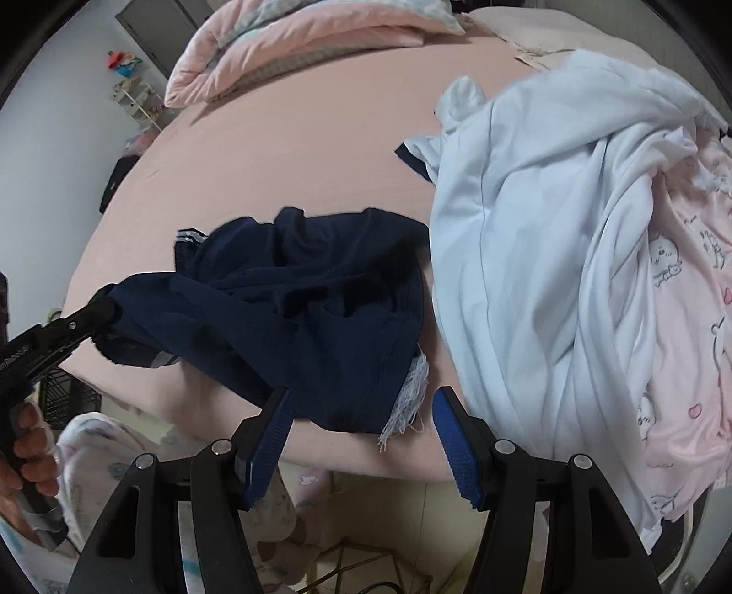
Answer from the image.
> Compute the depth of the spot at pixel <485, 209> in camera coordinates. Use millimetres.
149
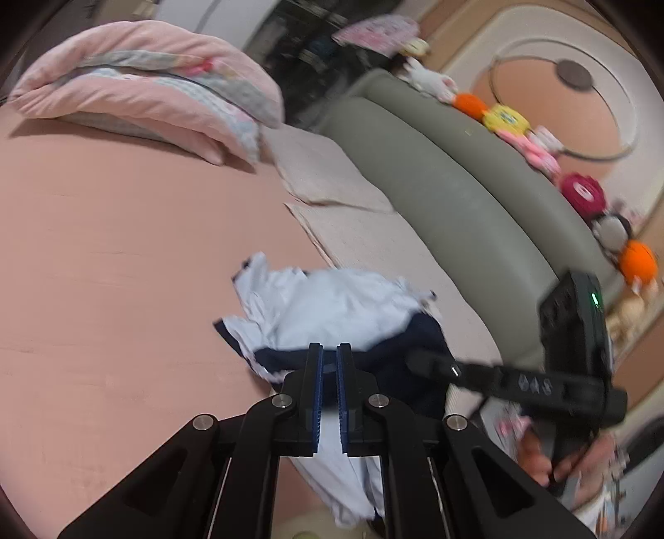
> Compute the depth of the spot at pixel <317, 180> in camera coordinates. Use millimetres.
778
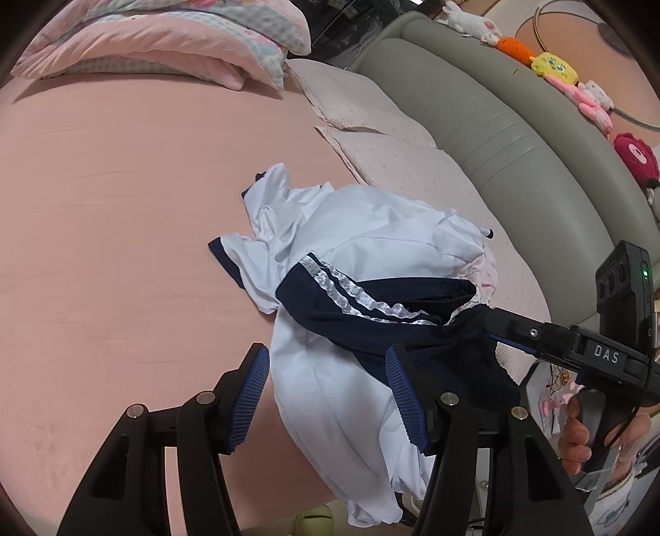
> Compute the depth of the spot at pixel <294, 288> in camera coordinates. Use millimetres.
169
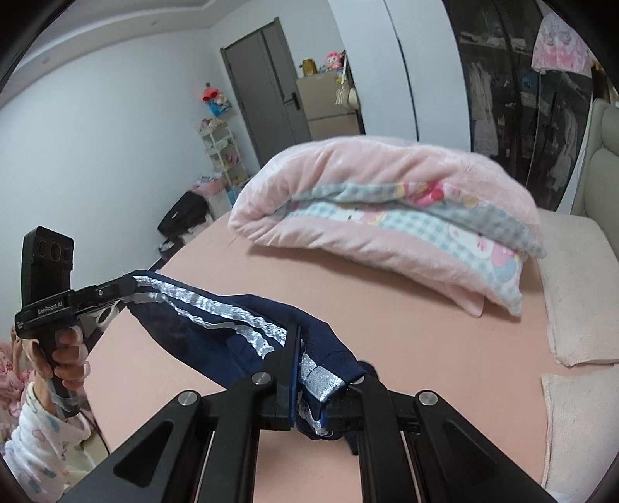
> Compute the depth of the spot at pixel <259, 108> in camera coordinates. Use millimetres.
2164
